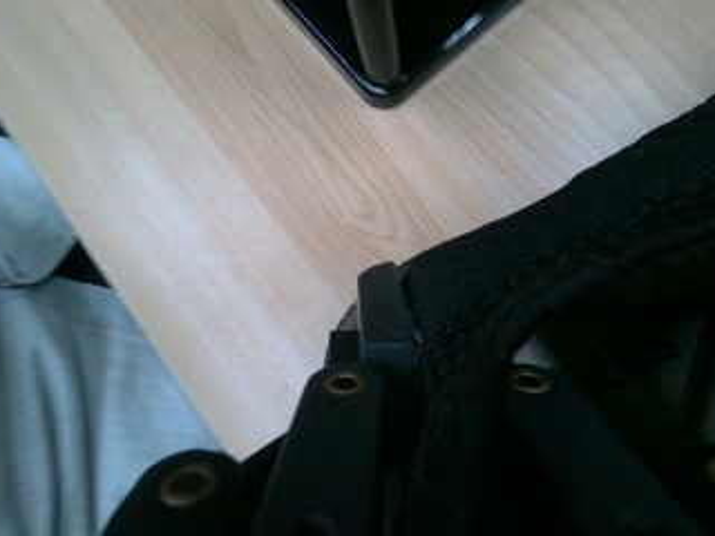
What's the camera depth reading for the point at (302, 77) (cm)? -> about 23.3 cm
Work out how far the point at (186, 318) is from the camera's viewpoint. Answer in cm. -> about 22.6 cm
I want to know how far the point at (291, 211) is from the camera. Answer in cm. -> about 22.5 cm
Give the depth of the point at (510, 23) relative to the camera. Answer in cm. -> about 22.0 cm
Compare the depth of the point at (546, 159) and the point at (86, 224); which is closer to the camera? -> the point at (546, 159)
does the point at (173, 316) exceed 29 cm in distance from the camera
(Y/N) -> N
